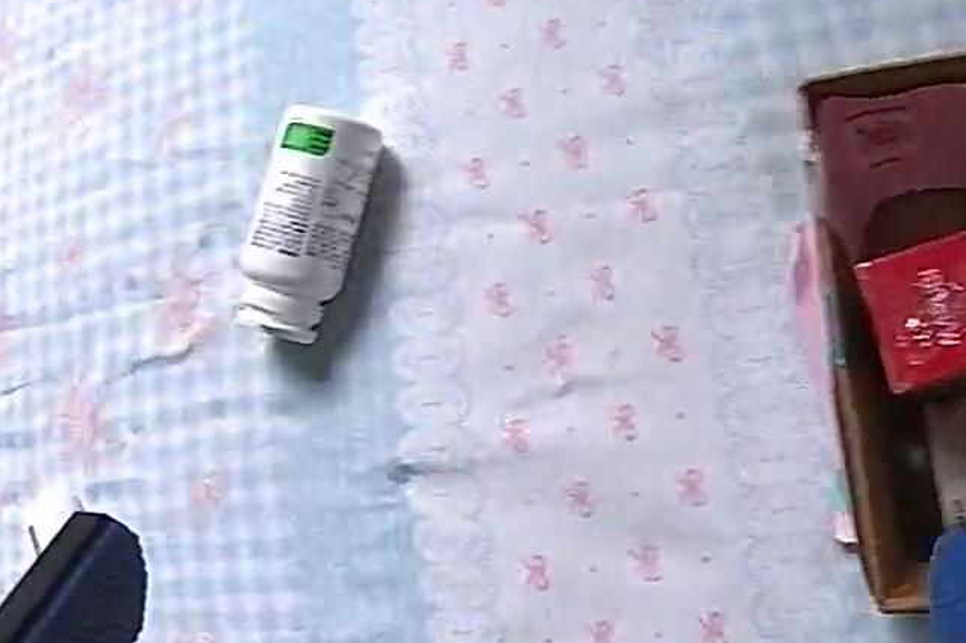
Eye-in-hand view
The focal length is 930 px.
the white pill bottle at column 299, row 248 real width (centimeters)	5
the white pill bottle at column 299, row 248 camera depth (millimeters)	411
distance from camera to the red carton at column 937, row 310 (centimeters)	26
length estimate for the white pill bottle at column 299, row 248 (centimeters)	11
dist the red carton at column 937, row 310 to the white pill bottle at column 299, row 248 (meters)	0.27
